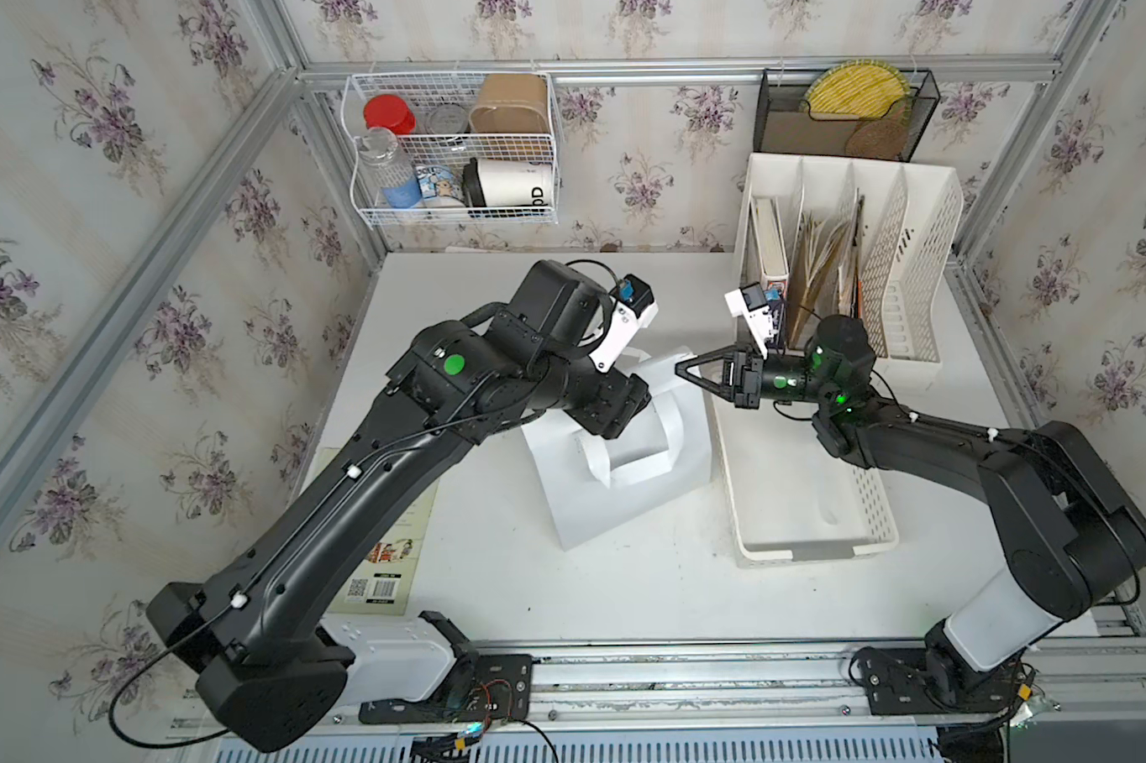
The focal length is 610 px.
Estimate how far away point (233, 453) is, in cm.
82.6
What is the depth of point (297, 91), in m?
0.94
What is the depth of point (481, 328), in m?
0.50
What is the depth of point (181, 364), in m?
0.75
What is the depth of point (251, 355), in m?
0.89
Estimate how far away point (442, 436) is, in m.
0.41
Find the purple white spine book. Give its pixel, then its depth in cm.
(769, 233), 90.8 cm
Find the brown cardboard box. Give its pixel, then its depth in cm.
(506, 103), 88.8 cm
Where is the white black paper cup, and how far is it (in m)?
(485, 183), 0.928 m
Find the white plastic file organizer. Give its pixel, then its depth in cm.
(877, 239), 107.9 cm
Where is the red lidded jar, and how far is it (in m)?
(384, 110), 0.932 m
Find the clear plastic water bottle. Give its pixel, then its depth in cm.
(392, 172), 93.2 cm
